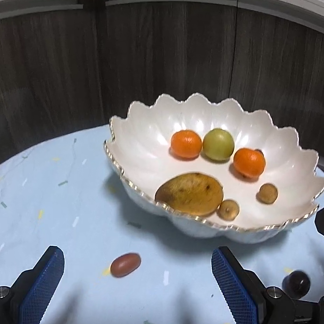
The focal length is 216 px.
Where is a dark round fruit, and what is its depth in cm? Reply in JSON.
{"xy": [295, 283], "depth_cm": 14.9}
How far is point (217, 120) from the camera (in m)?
0.342
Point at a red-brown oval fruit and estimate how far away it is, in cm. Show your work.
Position in the image: (125, 265)
Endpoints: (110, 273), (140, 255)
Span in the image = sqrt((140 - 110)**2 + (273 - 255)**2) = 35 px
Physical span ~ 3.2 cm
Depth = focal length * physical span / span in the image = 216 * 3.2 / 35 = 19.7 cm
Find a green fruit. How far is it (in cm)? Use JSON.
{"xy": [218, 144], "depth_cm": 27.9}
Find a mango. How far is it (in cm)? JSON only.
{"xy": [190, 193], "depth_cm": 19.4}
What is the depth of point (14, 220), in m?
0.232
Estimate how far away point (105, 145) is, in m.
0.218
